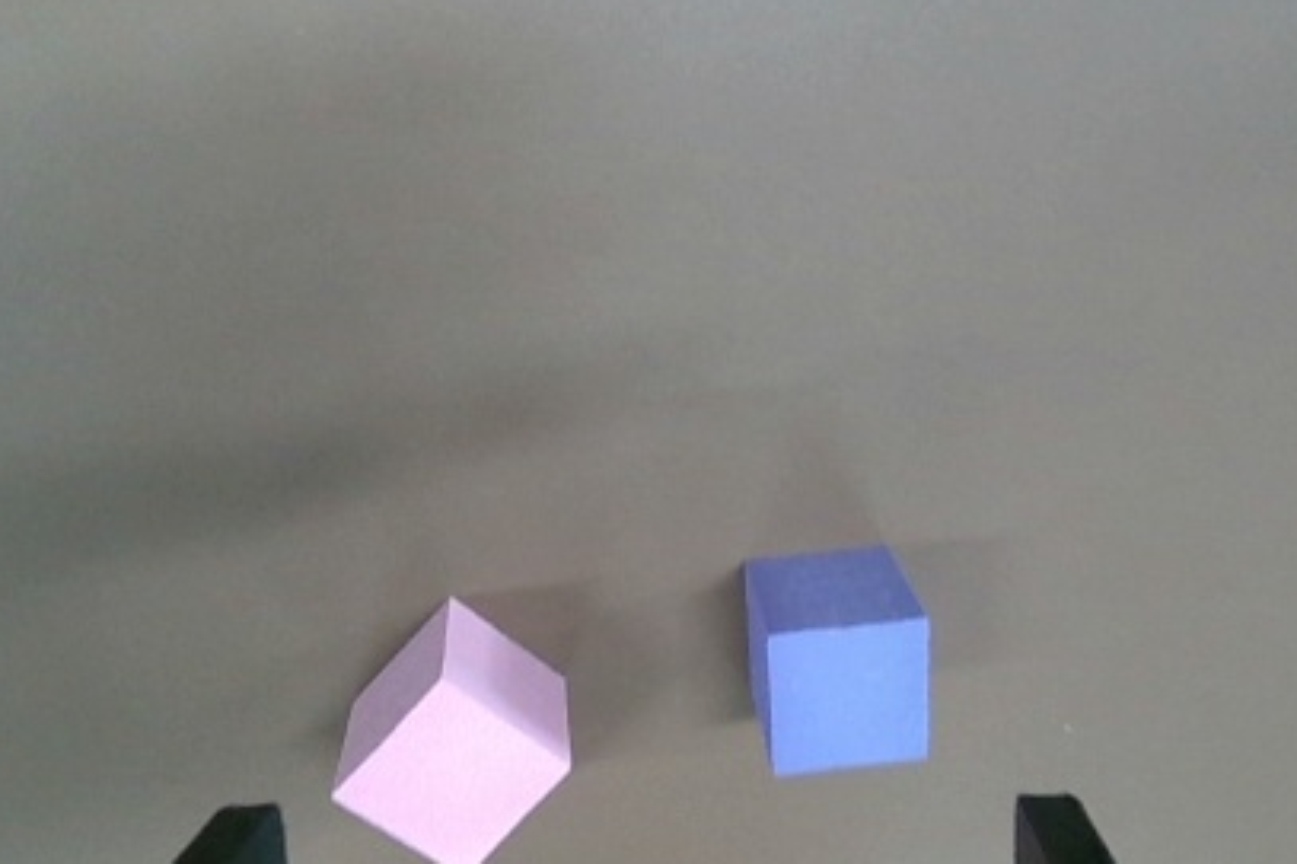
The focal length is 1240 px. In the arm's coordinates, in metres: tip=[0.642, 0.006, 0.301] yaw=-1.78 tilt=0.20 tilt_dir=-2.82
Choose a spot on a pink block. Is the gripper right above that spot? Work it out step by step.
Pink block: at (460, 731)
Spot straight below the gripper: (610, 300)
Error right in the image ≈ -0.059 m
Error up in the image ≈ -0.137 m
Image right, in the arm's axes = (cos(yaw), sin(yaw)) = (cos(-1.78), sin(-1.78)) = (-0.208, -0.978)
Image up, in the arm's axes = (-sin(yaw), cos(yaw)) = (0.978, -0.208)
Move = error right × image right + error up × image up = -0.059 × (-0.208, -0.978) + (-0.137) × (0.978, -0.208) = (-0.122, 0.086) m
New position = tip + move = (0.642, 0.006) + (-0.122, 0.086) = (0.520, 0.092) m
Length of the move = √((-0.122)² + 0.086²) = 0.149 m
Lined up (within 0.02 m)? 0.149 ≥ 0.02, so no
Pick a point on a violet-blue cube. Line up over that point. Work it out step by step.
Violet-blue cube: at (836, 620)
Spot straight below the gripper: (610, 300)
Error right in the image ≈ 0.076 m
Error up in the image ≈ -0.110 m
Image right, in the arm's axes = (cos(yaw), sin(yaw)) = (cos(-1.78), sin(-1.78)) = (-0.208, -0.978)
Image up, in the arm's axes = (-sin(yaw), cos(yaw)) = (0.978, -0.208)
Move = error right × image right + error up × image up = 0.076 × (-0.208, -0.978) + (-0.110) × (0.978, -0.208) = (-0.123, -0.051) m
New position = tip + move = (0.642, 0.006) + (-0.123, -0.051) = (0.519, -0.045) m
Length of the move = √((-0.123)² + (-0.051)²) = 0.133 m
Lined up to begin with (within 0.02 m)? 0.133 ≥ 0.02, so no
